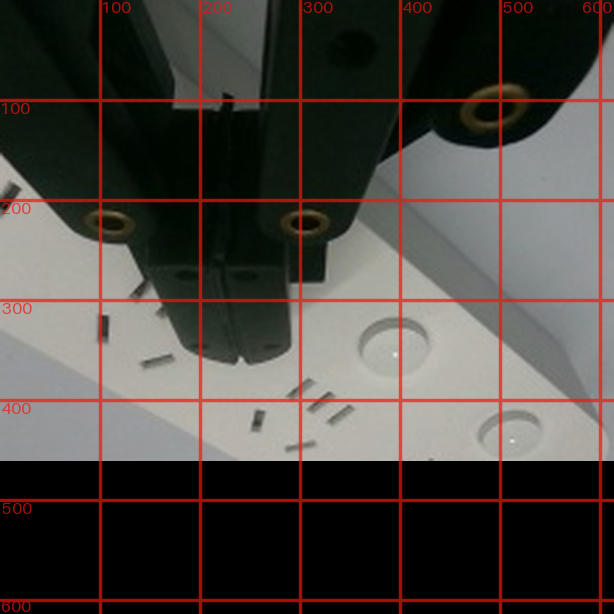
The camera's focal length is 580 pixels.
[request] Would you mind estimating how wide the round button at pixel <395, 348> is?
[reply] 1.4 cm.
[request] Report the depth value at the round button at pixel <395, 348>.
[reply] 12.3 cm.
